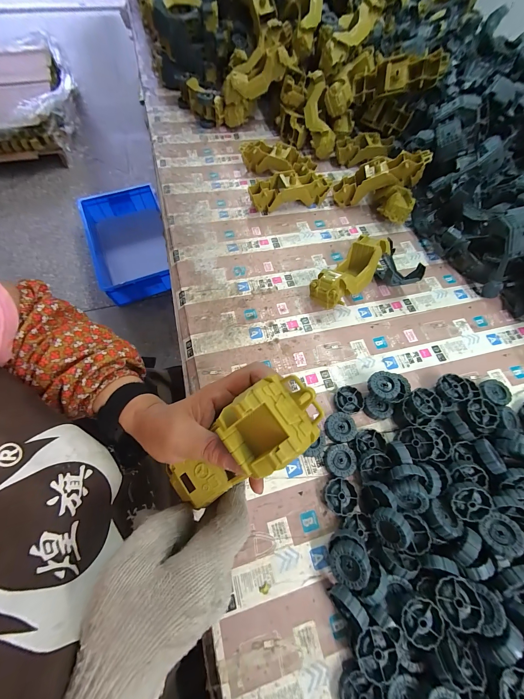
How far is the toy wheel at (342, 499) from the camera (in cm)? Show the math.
Edges: (340, 478), (340, 516)
Actual size ≈ 4.6 cm
Size in the image = 516 - 478 = 38 px
Focal length ≈ 260 px
Depth = focal length · actual size / size in the image = 260 · 4.6 / 38 = 31.5 cm
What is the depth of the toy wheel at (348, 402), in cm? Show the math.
Edges: (333, 400), (364, 400)
Actual size ≈ 4.3 cm
Size in the image = 364 - 333 = 31 px
Depth = focal length · actual size / size in the image = 260 · 4.3 / 31 = 36.1 cm
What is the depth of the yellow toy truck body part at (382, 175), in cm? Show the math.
Edges: (332, 190), (431, 160)
Actual size ≈ 20.5 cm
Size in the image = √((431 - 332)² + (190 - 160)²) = 103 px
Depth = focal length · actual size / size in the image = 260 · 20.5 / 103 = 51.7 cm
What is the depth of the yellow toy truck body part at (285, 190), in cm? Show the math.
Edges: (249, 197), (331, 183)
Actual size ≈ 17.1 cm
Size in the image = √((331 - 249)² + (197 - 183)²) = 83 px
Depth = focal length · actual size / size in the image = 260 · 17.1 / 83 = 53.6 cm
